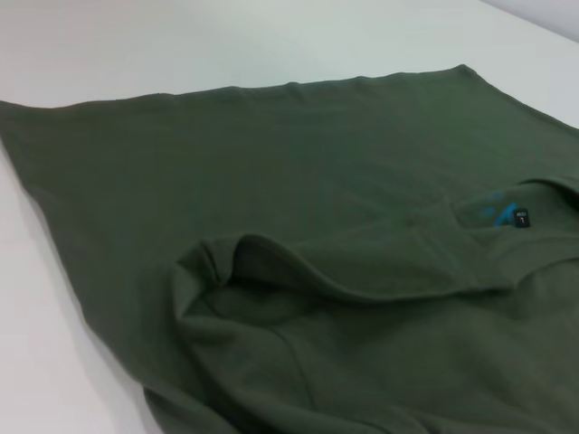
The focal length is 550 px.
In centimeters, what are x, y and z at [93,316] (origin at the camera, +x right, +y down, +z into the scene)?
(-9.3, 4.8, 27.2)

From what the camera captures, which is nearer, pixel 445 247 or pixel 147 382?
pixel 147 382

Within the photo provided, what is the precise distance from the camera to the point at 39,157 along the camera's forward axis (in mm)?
379

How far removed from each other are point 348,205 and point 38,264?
20.2 cm

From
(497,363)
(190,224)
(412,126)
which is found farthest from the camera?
(412,126)

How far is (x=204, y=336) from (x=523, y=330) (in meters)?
0.178

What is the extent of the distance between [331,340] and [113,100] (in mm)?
295

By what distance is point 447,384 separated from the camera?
27.3 cm

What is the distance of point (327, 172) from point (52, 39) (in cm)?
32.8

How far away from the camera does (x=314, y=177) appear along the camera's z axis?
41.3cm

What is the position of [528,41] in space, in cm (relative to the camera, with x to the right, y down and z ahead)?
(36.8, -26.9, 83.5)

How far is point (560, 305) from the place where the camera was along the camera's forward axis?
0.335 meters

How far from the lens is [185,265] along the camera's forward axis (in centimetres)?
30.9

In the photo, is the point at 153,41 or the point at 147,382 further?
the point at 153,41

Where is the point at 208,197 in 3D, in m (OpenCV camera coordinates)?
(-0.050, -0.015, 0.371)

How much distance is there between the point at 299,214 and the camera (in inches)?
14.59

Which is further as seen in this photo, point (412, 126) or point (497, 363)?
point (412, 126)

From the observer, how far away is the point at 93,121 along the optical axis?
1.417 feet

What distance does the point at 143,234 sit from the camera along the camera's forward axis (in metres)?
0.329

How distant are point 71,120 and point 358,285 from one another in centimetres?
25.9

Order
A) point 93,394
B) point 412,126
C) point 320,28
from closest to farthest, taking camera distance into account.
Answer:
1. point 93,394
2. point 412,126
3. point 320,28

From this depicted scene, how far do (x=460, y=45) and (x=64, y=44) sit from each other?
0.506 meters

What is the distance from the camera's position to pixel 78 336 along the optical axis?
0.261 meters
